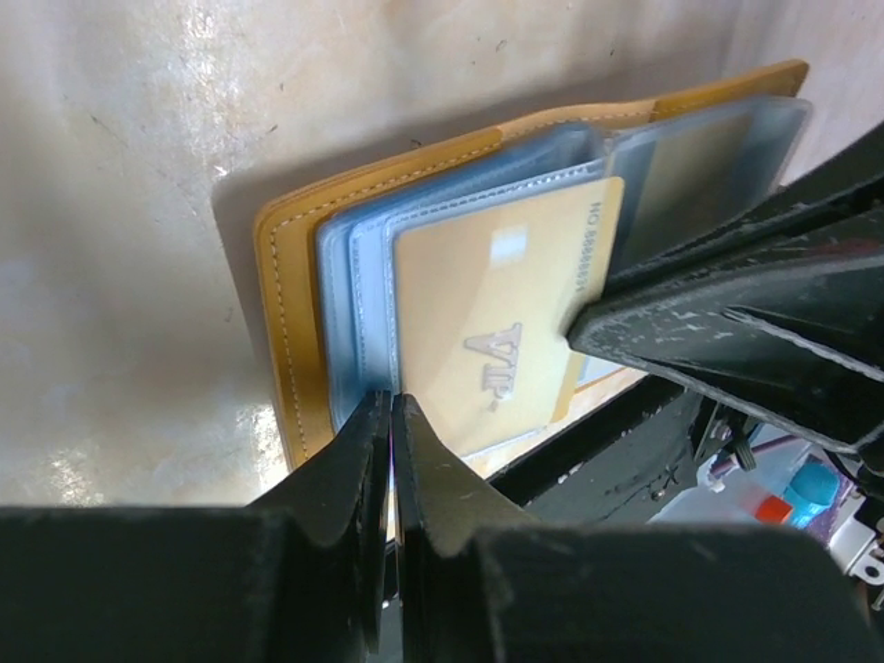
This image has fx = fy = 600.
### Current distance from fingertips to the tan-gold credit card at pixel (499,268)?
4.4 cm

